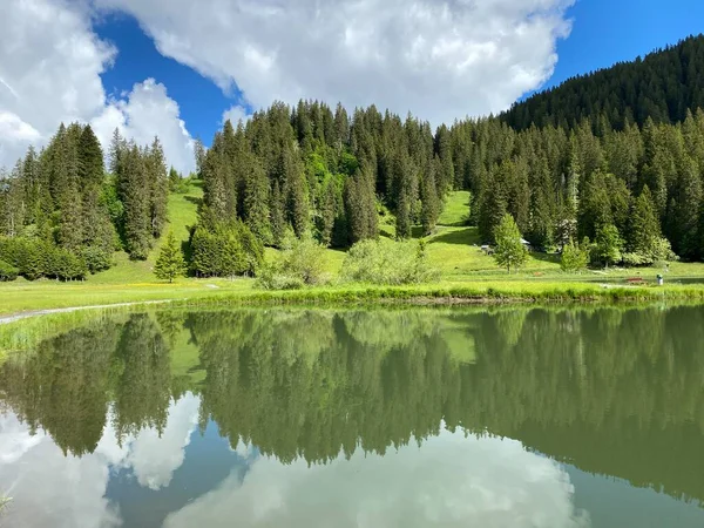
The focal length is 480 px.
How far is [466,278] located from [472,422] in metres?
57.0

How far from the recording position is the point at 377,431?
41.2 feet

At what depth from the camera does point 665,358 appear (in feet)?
63.9

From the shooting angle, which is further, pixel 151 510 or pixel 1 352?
pixel 1 352

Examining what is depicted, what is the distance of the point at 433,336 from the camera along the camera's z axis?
26.6 m

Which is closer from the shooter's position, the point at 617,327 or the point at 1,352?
the point at 1,352

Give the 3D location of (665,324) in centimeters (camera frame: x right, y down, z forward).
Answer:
(1858, 358, 2856)

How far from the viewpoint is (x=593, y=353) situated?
20.9 meters

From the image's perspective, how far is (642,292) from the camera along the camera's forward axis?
139 feet

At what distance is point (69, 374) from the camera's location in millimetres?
19078

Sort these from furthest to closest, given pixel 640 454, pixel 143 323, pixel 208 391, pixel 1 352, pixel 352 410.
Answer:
pixel 143 323 > pixel 1 352 > pixel 208 391 > pixel 352 410 > pixel 640 454

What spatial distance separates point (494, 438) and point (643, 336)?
17.4 metres

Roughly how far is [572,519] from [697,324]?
84.3 ft

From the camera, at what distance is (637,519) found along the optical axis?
7.86 m

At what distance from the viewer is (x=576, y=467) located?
990 cm

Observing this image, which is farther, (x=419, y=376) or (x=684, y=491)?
(x=419, y=376)

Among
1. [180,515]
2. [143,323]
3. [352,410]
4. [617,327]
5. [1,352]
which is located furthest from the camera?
[143,323]

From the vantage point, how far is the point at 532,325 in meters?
30.1

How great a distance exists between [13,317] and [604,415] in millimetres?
35166

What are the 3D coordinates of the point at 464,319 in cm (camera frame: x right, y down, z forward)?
(784, 390, 3375)

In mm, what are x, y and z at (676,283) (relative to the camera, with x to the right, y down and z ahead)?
(36137, 2156, 53750)

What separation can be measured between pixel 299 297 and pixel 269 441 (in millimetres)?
37031

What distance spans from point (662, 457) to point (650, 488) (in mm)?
1561
